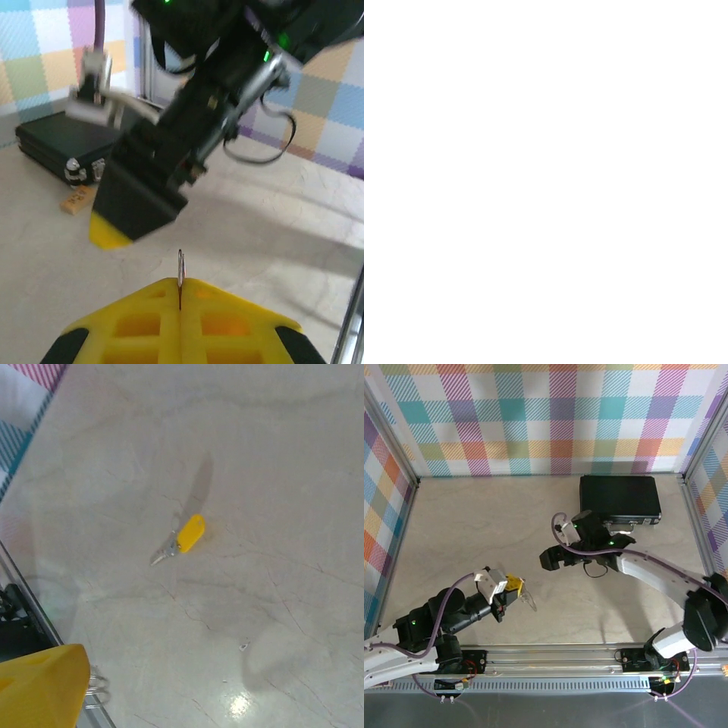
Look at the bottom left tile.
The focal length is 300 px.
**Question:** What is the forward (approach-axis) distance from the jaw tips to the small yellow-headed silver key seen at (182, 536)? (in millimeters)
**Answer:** Roughly 205 millimeters ahead of the tips.

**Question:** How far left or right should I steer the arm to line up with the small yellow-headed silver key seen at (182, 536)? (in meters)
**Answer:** My estimate is 0.043 meters to the left.

